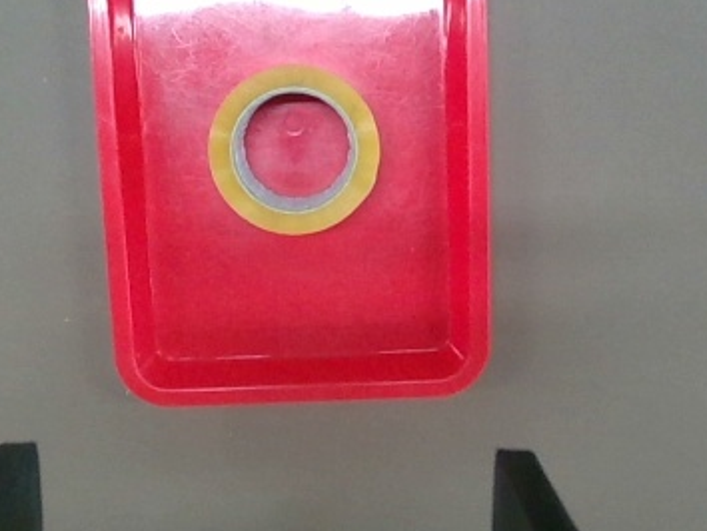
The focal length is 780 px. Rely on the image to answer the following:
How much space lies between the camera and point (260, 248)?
0.564 metres

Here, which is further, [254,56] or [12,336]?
[12,336]

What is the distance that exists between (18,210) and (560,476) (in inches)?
17.81

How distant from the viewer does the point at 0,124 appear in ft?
1.763

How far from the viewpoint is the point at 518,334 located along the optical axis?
0.587m

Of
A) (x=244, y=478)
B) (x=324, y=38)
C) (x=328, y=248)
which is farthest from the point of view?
(x=244, y=478)

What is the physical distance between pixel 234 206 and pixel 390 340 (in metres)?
0.161

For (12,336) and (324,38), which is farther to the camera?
(12,336)

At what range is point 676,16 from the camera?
538mm

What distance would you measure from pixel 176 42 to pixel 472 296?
27.4 cm

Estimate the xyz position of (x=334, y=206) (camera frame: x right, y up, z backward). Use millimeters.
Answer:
(-13, 39, -508)

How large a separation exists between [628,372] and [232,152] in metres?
0.338

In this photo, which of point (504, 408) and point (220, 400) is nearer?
point (220, 400)

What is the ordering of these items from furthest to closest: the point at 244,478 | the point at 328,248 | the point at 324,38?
the point at 244,478, the point at 328,248, the point at 324,38

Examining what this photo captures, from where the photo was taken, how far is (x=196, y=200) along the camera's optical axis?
0.554 m

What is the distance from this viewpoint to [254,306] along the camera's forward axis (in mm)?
574

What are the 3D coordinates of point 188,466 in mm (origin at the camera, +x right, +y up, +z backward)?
(-126, -152, -601)

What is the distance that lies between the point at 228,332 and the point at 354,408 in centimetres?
11.1

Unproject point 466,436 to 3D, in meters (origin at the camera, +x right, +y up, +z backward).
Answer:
(0.085, -0.128, -0.604)

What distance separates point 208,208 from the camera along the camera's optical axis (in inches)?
21.88

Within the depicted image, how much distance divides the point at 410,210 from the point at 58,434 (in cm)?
31.5

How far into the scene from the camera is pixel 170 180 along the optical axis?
21.64 inches

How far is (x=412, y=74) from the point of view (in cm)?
53.9
